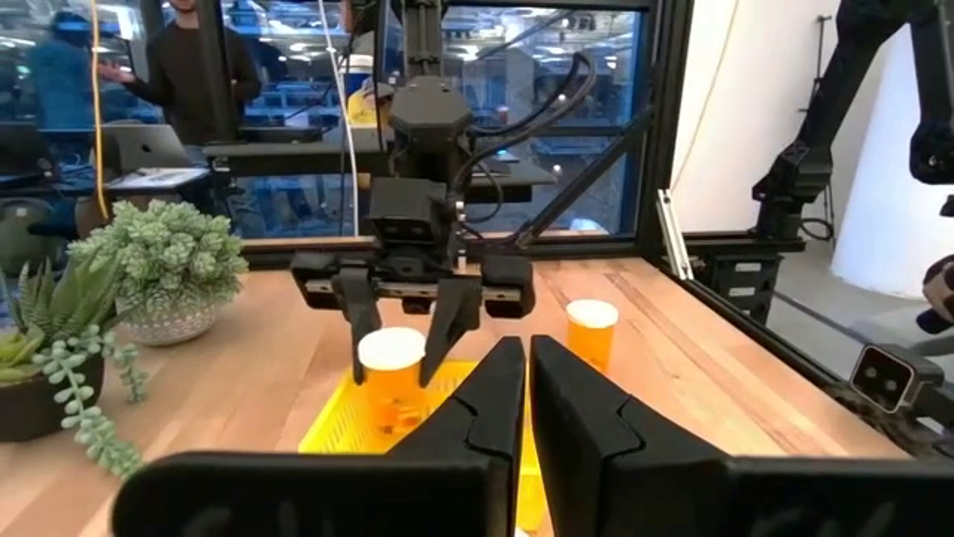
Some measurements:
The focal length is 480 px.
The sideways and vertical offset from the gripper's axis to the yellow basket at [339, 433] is 10 cm to the left and 14 cm down.
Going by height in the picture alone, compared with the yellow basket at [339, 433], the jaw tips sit higher.
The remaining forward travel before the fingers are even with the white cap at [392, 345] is 20 cm.
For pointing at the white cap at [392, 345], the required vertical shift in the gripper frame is down.
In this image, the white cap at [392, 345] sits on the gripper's left.
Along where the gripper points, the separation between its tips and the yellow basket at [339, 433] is 15 cm.
